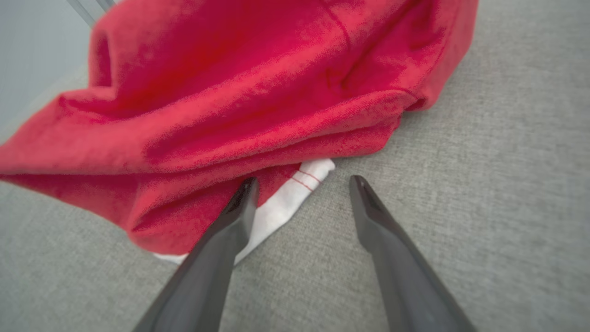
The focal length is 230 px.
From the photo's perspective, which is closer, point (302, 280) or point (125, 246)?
point (302, 280)

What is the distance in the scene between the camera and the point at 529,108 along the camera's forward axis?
4.12 inches

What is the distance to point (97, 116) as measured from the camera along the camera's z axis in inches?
3.27

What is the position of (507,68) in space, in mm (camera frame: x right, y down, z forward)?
(118, -53, 123)

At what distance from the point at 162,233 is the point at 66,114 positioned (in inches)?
2.29

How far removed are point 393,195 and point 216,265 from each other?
2.89 inches

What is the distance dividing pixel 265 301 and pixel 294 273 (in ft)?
0.050

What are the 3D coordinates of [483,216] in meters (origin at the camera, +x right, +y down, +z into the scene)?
(0.071, 0.020, 0.084)

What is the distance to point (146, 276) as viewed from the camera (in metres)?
0.106

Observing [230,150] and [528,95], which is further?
[528,95]

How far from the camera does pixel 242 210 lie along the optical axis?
0.087 meters

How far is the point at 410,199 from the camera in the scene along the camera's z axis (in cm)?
9.4

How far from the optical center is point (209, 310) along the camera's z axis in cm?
6.1

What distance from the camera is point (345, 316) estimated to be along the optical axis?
78 millimetres

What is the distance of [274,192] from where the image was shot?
0.107 meters

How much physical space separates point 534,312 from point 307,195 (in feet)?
0.278

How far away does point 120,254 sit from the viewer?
0.117 meters

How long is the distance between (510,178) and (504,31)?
118 mm

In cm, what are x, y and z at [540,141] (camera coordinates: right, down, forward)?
(10.6, -1.0, 9.4)

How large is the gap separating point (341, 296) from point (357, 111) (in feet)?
0.225

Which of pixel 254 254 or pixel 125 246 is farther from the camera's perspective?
pixel 125 246
